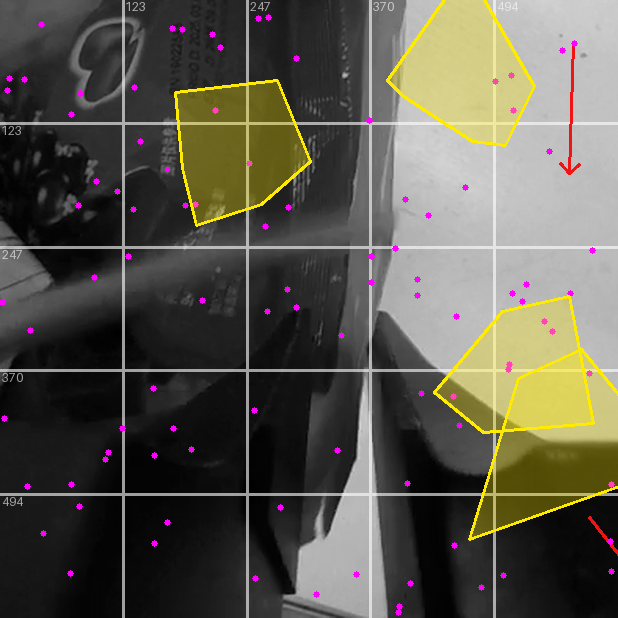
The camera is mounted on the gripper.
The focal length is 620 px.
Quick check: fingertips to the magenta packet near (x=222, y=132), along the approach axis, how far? It's 4.4 cm.
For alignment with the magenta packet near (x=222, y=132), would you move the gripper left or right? Looks like left.
